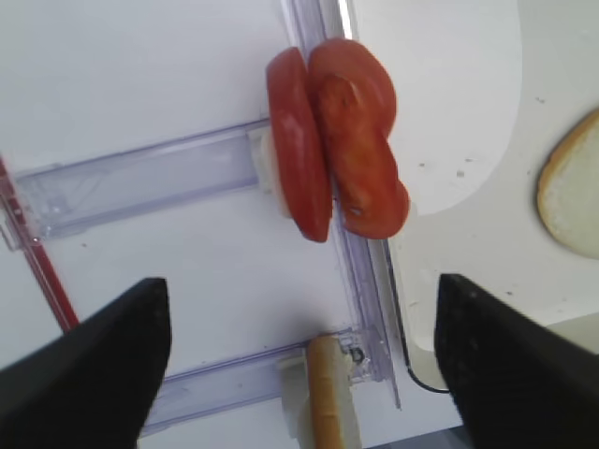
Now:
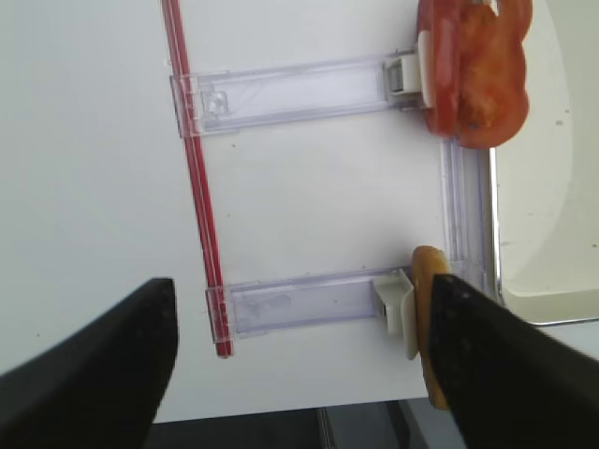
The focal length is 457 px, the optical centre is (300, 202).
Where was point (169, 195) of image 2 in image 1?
[21, 309]
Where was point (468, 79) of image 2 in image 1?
[339, 165]
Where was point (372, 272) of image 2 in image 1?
[276, 352]
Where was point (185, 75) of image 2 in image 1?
[2, 177]
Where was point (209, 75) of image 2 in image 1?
[31, 173]
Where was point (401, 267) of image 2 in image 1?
[304, 346]
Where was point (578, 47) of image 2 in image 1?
[476, 86]
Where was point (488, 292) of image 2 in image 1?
[399, 357]
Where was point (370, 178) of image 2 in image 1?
[255, 258]
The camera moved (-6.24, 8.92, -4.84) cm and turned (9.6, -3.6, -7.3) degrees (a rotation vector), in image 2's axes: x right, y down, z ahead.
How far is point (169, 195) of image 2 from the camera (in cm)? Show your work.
Same point in image 1: (21, 309)
Lens distortion: small
Without the rotation = (21, 309) rotated by (-9.6, 3.6, 7.3) degrees = (31, 352)
Shift in y = 352 - 195 = 157 px
Pixels from centre = 352 - 202 = 150 px
Depth = (focal length * move down - pixels from centre * move ahead) / shift = (457 * 8.92 - 150 * (-4.84)) / 157 = (4076.44 - (-726)) / 157 = 4802.44 / 157 = 30.6 cm
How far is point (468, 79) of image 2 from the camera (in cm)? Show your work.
Same point in image 1: (339, 165)
Lens distortion: small
Without the rotation = (339, 165) rotated by (-9.6, 3.6, 7.3) degrees = (368, 249)
Shift in y = 249 - 79 = 170 px
Pixels from centre = 249 - 202 = 47 px
Depth = (focal length * move down - pixels from centre * move ahead) / shift = (457 * 8.92 - 47 * (-4.84)) / 170 = (4076.44 - (-227.48)) / 170 = 4303.92 / 170 = 25.3 cm
